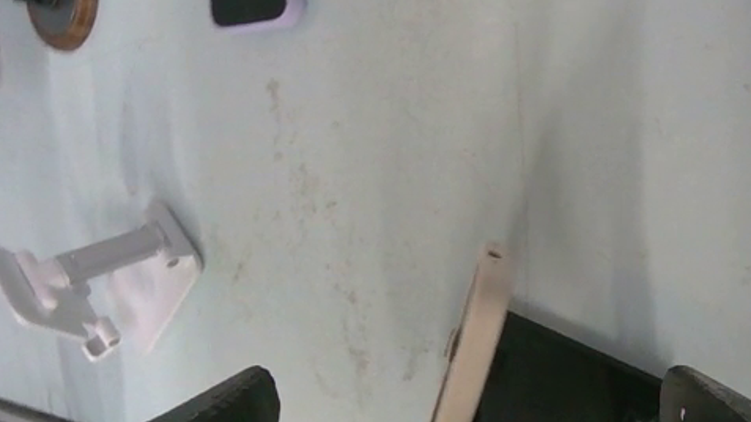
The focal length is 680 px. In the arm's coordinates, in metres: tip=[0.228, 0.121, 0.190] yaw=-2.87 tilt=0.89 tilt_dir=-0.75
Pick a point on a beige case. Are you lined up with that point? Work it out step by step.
Beige case: pixel (474, 339)
Going straight down, the gripper lands at: (693, 284)
Offset right in the picture ≈ -0.042 m
Offset up in the picture ≈ -0.008 m
Picture right, in the arm's axes = (cos(yaw), sin(yaw)) = (cos(-2.87), sin(-2.87)) = (-0.963, -0.268)
Picture up, in the arm's axes = (-sin(yaw), cos(yaw)) = (0.268, -0.963)
Move = offset right × picture right + offset up × picture up = -0.042 × (-0.963, -0.268) + (-0.008) × (0.268, -0.963) = (0.038, 0.019) m
Target = tip + move = (0.228, 0.121) + (0.038, 0.019) = (0.266, 0.140) m
Distance to move = √(0.038² + 0.019²) = 0.042 m
Lined up (within 0.02 m)? 0.042 ≥ 0.02, so no
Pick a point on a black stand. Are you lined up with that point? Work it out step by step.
Black stand: pixel (558, 408)
Going straight down, the gripper lands at: (693, 284)
Offset right in the picture ≈ -0.054 m
Offset up in the picture ≈ -0.061 m
Picture right, in the arm's axes = (cos(yaw), sin(yaw)) = (cos(-2.87), sin(-2.87)) = (-0.963, -0.268)
Picture up, in the arm's axes = (-sin(yaw), cos(yaw)) = (0.268, -0.963)
Move = offset right × picture right + offset up × picture up = -0.054 × (-0.963, -0.268) + (-0.061) × (0.268, -0.963) = (0.036, 0.073) m
Target = tip + move = (0.228, 0.121) + (0.036, 0.073) = (0.264, 0.194) m
Distance to move = √(0.036² + 0.073²) = 0.081 m
Lined up (within 0.02 m)? 0.081 ≥ 0.02, so no
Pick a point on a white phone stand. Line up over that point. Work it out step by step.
White phone stand: pixel (150, 263)
Going straight down, the gripper lands at: (693, 284)
Offset right in the picture ≈ -0.376 m
Offset up in the picture ≈ -0.007 m (measured in the arm's xy plane; from this camera angle, the point appears above the landing spot)
Picture right, in the arm's axes = (cos(yaw), sin(yaw)) = (cos(-2.87), sin(-2.87)) = (-0.963, -0.268)
Picture up, in the arm's axes = (-sin(yaw), cos(yaw)) = (0.268, -0.963)
Move = offset right × picture right + offset up × picture up = -0.376 × (-0.963, -0.268) + (-0.007) × (0.268, -0.963) = (0.360, 0.108) m
Target = tip + move = (0.228, 0.121) + (0.360, 0.108) = (0.588, 0.229) m
Distance to move = √(0.360² + 0.108²) = 0.376 m
Lined up before moving (within 0.02 m)? 0.376 ≥ 0.02, so no
